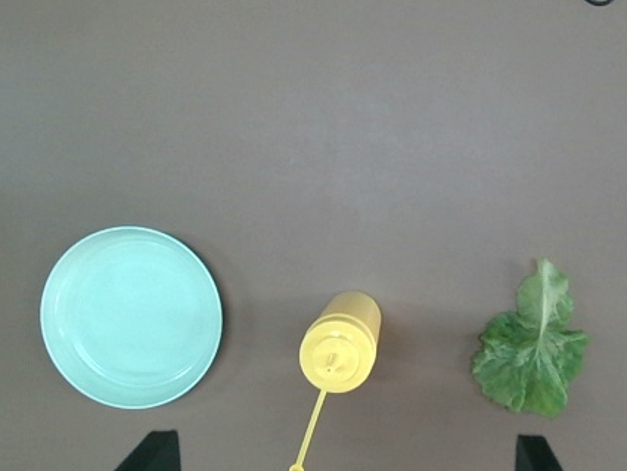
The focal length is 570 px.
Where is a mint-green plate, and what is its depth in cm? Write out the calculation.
Pixel: (130, 304)
Opposite edges: (66, 252), (195, 382)
Apparent size = √((195 - 66)² + (382 - 252)²) = 183 px
Physical size ≈ 19.9 cm
Distance from the camera = focal length · physical size / apparent size = 570 · 19.9 / 183 = 62.0 cm
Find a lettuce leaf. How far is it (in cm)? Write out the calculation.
Pixel: (527, 361)
Opposite edges: (507, 408), (561, 274)
Apparent size = √((561 - 507)² + (408 - 274)²) = 144 px
Physical size ≈ 15.6 cm
Distance from the camera = focal length · physical size / apparent size = 570 · 15.6 / 144 = 61.8 cm
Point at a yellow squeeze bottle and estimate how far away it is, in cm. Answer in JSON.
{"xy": [340, 343], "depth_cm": 46.1}
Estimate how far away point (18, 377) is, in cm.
64.5
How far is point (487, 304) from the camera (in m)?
0.628
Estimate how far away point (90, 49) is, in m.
0.626
